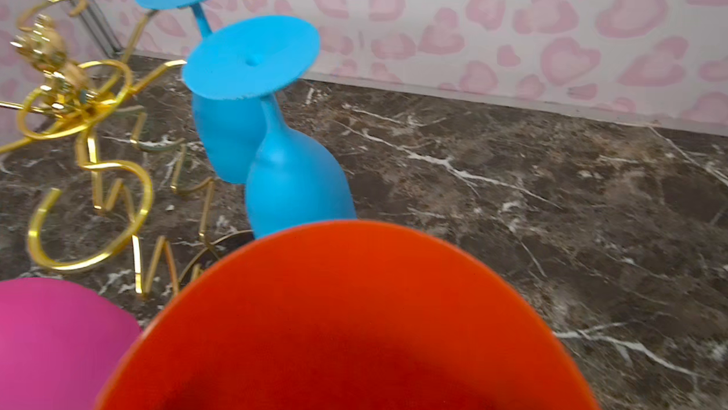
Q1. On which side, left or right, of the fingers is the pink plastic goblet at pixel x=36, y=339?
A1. left

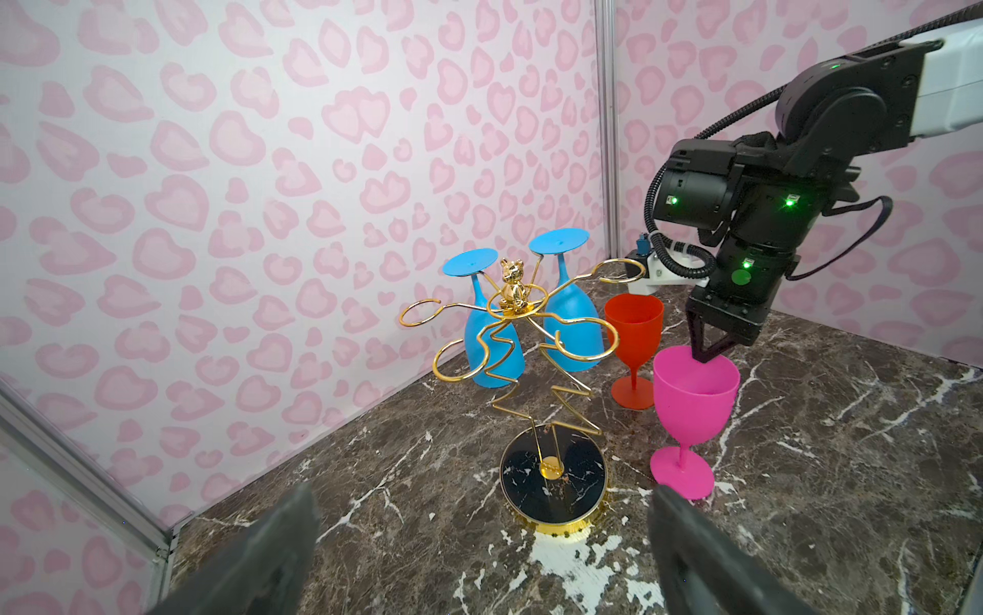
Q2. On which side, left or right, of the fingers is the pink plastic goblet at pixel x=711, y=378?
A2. right

